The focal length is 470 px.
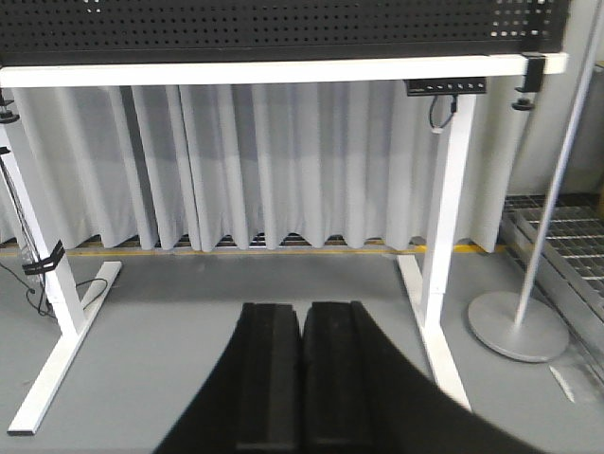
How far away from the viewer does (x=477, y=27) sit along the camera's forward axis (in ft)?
2.484

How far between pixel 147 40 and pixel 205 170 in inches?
34.72

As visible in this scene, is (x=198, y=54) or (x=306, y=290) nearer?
(x=198, y=54)

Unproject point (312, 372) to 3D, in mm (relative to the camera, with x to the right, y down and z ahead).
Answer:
(2, 28, 90)

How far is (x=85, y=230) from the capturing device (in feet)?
5.972

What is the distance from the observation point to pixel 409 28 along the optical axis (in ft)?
2.468

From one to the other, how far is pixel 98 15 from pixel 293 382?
0.804 meters

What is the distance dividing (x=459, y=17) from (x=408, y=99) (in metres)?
0.738

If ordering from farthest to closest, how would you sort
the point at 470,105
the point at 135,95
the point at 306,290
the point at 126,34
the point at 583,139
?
the point at 583,139, the point at 306,290, the point at 135,95, the point at 470,105, the point at 126,34

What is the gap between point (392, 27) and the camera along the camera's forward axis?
75.1 cm

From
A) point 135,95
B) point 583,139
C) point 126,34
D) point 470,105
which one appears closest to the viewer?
point 126,34

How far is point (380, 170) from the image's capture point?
65.38 inches

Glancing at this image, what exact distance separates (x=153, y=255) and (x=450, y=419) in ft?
5.971

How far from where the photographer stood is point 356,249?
1.790m

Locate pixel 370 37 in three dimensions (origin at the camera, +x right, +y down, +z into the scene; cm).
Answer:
(11.1, -30.8, 75.8)

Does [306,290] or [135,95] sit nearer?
[135,95]

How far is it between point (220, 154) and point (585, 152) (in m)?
1.371

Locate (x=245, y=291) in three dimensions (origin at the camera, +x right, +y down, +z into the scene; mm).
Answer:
(-191, 219, 1606)

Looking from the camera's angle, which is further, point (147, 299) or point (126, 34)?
point (147, 299)

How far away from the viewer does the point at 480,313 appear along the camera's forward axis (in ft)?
4.796

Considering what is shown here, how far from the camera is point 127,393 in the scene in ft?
4.114

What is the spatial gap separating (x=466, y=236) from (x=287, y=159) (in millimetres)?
750

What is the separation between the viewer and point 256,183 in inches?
66.41
